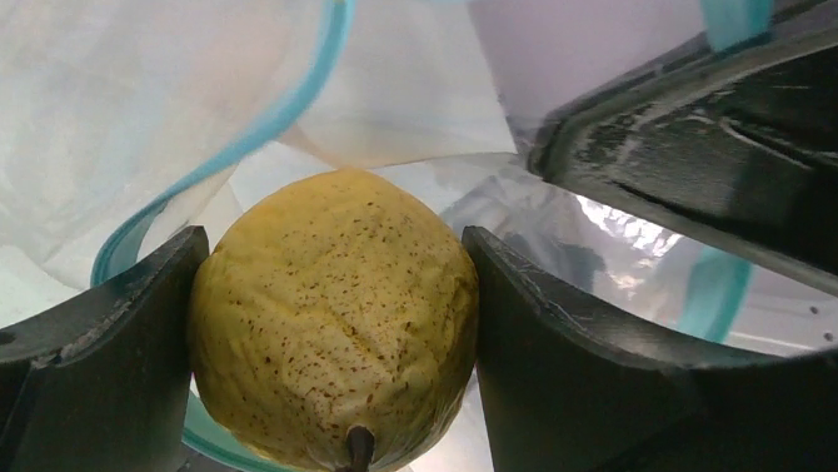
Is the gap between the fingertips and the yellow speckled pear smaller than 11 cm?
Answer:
yep
